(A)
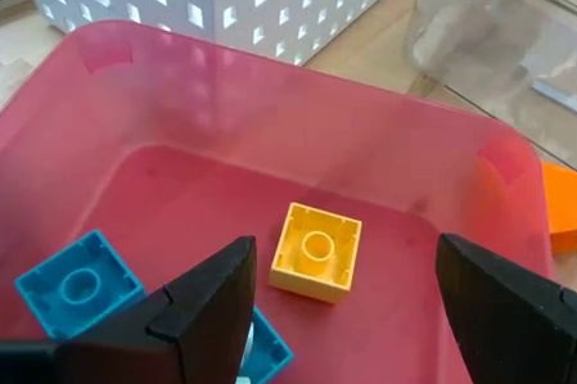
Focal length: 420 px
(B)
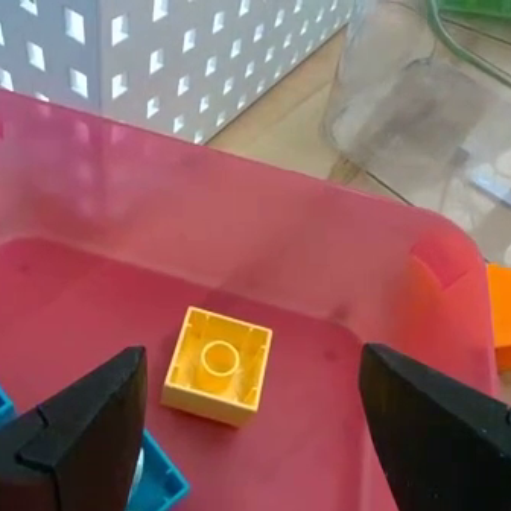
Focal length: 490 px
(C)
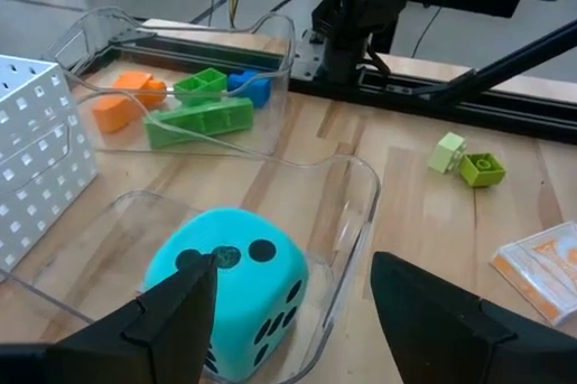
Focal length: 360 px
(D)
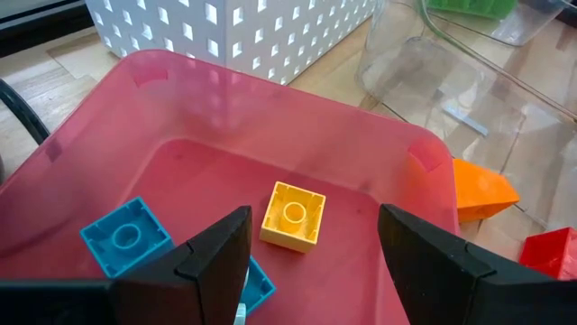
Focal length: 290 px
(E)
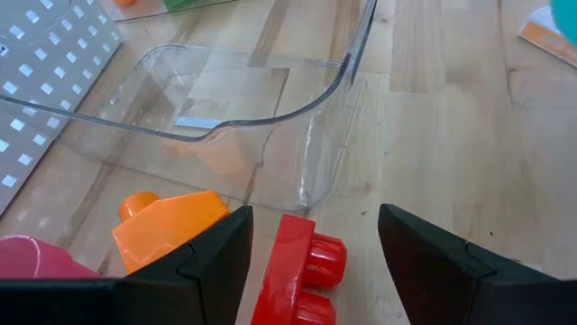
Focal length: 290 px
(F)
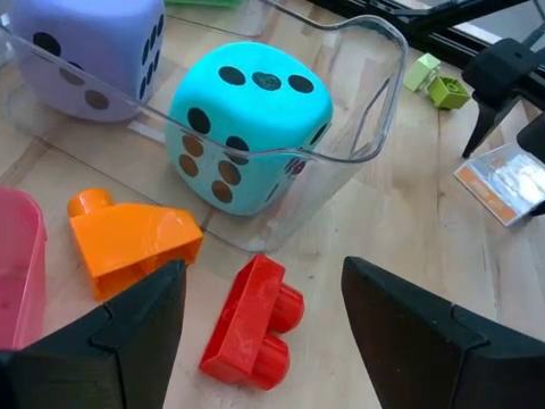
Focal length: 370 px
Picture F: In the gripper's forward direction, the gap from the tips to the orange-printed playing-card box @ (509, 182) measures 23 cm.
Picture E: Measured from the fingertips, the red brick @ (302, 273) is 5 cm away.
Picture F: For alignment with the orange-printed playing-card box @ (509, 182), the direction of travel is right.
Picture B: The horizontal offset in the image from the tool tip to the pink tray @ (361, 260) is 5 cm right.
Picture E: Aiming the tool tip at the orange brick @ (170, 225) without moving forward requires 8 cm left and 3 cm down.
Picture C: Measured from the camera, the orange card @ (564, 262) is 30 cm away.
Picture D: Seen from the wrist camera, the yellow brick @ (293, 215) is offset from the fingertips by 1 cm left.
